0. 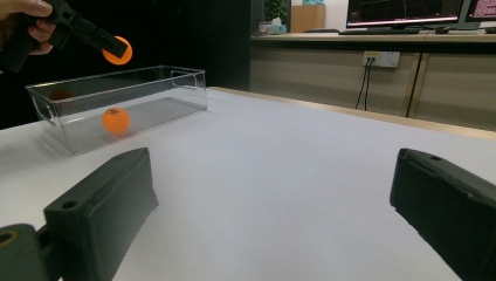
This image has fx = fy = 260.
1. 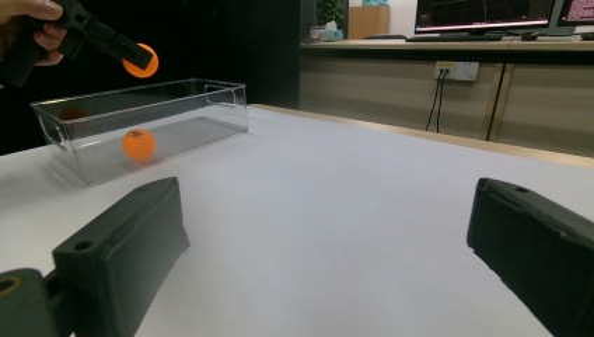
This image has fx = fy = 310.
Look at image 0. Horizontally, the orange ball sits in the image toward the left.
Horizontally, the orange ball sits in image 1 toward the left.
